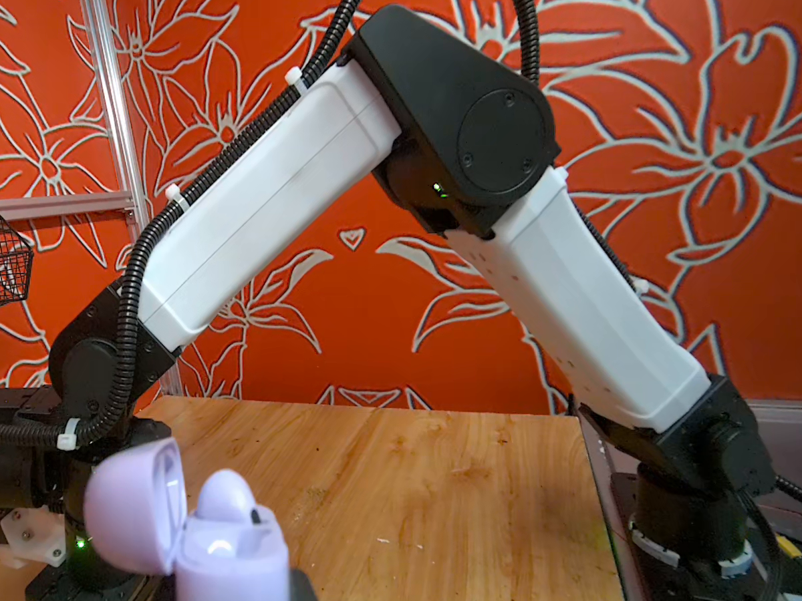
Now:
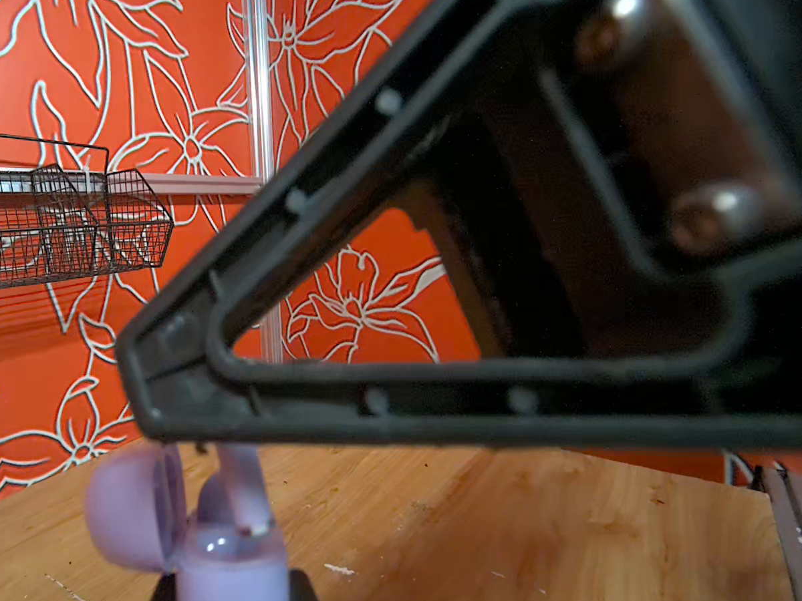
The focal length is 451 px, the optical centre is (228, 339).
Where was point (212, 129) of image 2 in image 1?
[68, 146]
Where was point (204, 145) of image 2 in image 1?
[63, 163]
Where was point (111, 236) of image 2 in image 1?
out of view
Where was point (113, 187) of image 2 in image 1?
out of view
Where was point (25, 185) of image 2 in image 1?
out of view
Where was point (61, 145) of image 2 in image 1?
out of view
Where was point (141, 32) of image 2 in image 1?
out of view
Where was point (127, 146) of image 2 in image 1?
out of view
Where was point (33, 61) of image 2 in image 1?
out of view
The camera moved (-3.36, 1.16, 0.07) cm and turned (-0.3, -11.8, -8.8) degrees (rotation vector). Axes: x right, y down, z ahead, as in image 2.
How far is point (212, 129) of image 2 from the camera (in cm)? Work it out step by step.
Same point in image 1: (68, 146)
Lens distortion: small, but non-square pixels can throw off triangulation
Depth by eye: about 84.9 cm
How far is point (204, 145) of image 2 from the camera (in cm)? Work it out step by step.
Same point in image 1: (63, 163)
Lens distortion: small, but non-square pixels can throw off triangulation
Depth by eye: about 84.0 cm
